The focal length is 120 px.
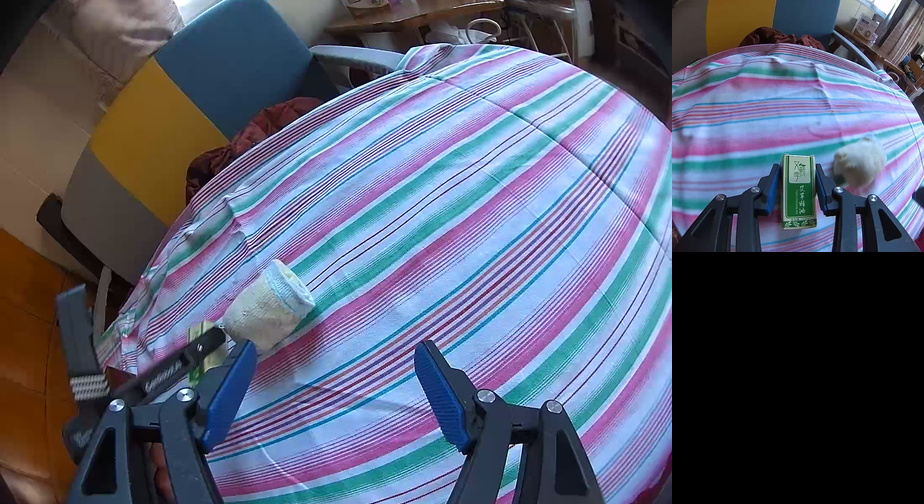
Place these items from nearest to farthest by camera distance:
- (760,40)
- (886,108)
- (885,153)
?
(885,153) → (886,108) → (760,40)

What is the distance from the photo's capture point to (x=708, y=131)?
0.386 feet

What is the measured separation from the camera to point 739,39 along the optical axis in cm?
41.9

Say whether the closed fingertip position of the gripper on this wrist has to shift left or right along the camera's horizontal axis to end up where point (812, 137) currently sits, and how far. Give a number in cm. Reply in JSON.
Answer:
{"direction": "right", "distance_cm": 2.1}

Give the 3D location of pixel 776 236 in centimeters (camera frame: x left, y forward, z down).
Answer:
(2.2, 8.3, 11.6)

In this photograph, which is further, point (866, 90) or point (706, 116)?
point (866, 90)

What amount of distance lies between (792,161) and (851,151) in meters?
0.064

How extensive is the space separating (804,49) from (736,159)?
25.1 centimetres

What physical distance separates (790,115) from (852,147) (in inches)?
3.50

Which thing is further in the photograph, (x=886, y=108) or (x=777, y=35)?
(x=777, y=35)

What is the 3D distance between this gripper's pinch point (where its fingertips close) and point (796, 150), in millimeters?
20

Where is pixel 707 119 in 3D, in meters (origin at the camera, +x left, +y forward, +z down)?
(0.116, 0.122, -0.011)

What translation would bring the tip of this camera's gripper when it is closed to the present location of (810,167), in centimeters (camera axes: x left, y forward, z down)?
(-1.3, -2.8, -0.9)

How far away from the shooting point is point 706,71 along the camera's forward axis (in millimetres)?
141

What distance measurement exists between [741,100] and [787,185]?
123 millimetres

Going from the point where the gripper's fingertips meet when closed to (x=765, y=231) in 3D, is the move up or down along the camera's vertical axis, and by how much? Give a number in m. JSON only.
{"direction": "down", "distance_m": 0.063}

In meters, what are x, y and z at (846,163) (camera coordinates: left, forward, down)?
(-0.050, 0.111, 0.038)

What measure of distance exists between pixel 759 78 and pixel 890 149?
27.0 centimetres

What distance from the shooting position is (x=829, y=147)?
151 millimetres

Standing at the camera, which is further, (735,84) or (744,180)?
(735,84)

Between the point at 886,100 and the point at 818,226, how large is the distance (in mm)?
342

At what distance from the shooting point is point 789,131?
0.148 metres

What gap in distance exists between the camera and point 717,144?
4.53 inches

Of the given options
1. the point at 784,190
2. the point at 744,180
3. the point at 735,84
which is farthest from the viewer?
the point at 735,84

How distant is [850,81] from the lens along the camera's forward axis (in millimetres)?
243

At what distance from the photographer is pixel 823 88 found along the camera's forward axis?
19.9 cm

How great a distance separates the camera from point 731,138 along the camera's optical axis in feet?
0.406
